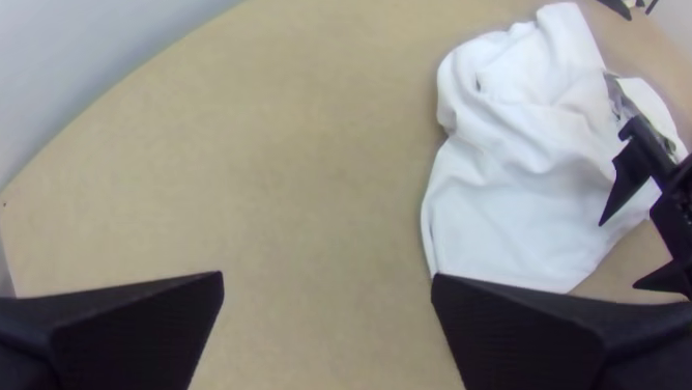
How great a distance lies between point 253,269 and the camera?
0.325 m

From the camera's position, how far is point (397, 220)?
0.343 meters

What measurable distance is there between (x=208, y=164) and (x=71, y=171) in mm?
207

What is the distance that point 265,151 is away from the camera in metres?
0.369

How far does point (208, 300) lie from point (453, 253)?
0.276m

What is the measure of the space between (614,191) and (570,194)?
10.9 centimetres

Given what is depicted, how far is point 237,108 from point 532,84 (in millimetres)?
350

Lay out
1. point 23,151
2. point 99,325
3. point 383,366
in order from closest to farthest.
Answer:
1. point 99,325
2. point 383,366
3. point 23,151

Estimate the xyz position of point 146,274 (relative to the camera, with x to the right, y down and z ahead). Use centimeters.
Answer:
(-20.4, 8.3, 32.0)

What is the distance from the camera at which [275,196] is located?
1.151ft

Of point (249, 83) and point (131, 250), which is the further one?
point (249, 83)

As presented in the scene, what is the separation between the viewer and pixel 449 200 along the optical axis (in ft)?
1.140

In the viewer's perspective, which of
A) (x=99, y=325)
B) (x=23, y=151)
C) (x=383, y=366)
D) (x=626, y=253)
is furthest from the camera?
(x=23, y=151)

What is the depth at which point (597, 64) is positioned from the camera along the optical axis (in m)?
0.400

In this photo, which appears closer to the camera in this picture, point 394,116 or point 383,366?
point 383,366

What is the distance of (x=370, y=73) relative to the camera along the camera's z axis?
0.407 metres

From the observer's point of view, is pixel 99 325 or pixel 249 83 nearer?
pixel 99 325

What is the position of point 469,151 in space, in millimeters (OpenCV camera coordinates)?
(132, -45, 362)

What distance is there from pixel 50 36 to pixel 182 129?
0.780ft

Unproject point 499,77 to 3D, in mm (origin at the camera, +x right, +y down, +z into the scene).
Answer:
(178, -134, 369)

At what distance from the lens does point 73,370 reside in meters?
0.040

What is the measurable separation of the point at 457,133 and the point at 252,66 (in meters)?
0.257

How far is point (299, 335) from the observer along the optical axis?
303 mm
